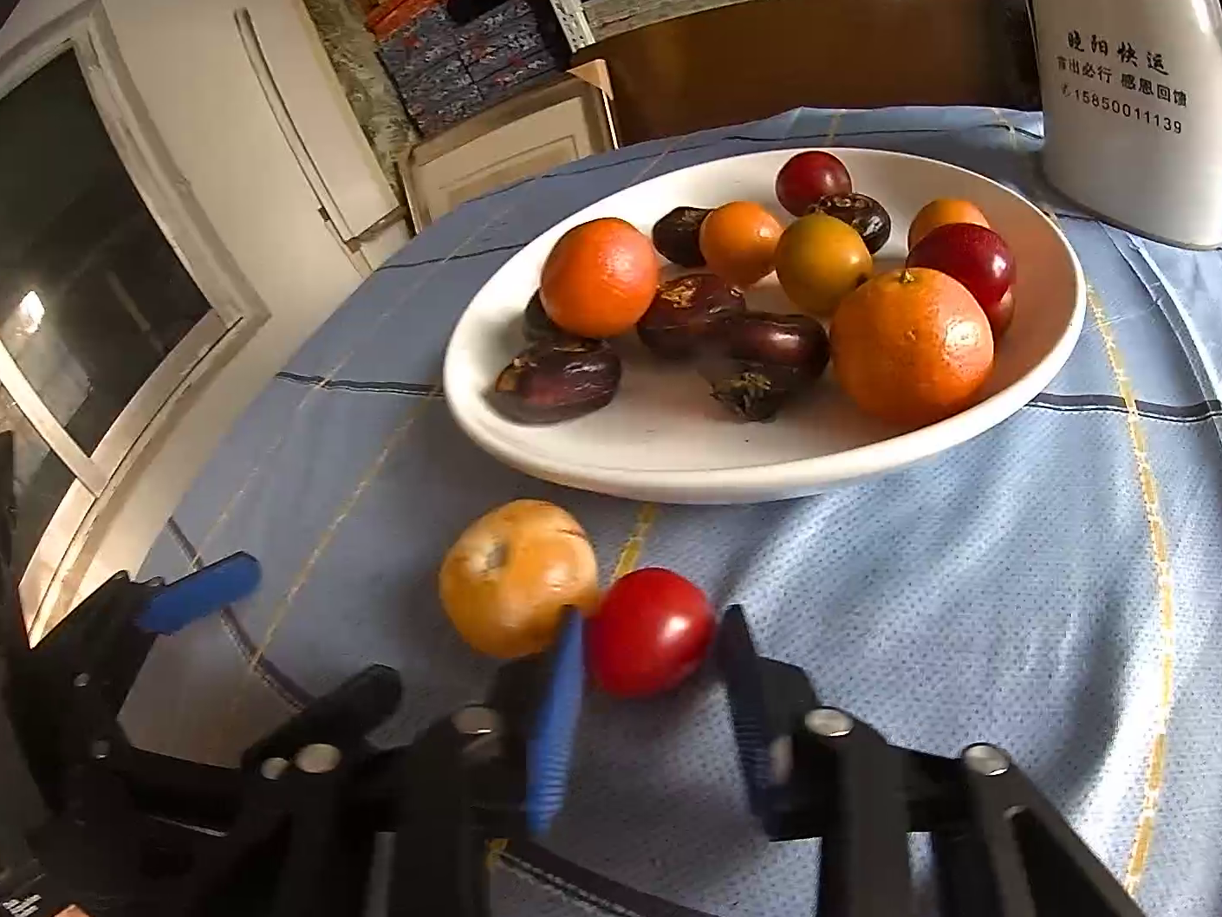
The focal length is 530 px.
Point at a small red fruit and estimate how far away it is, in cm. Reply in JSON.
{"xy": [812, 175], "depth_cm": 22.1}
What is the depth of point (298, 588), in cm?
20.3
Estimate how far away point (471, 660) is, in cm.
15.1
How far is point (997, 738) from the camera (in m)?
0.091
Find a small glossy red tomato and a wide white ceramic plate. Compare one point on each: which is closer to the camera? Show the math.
Small glossy red tomato: pixel (648, 633), depth ≈ 11.5 cm
Wide white ceramic plate: pixel (662, 441), depth ≈ 17.0 cm
Comparison: 11.5 < 17.0
Closer to the camera: small glossy red tomato
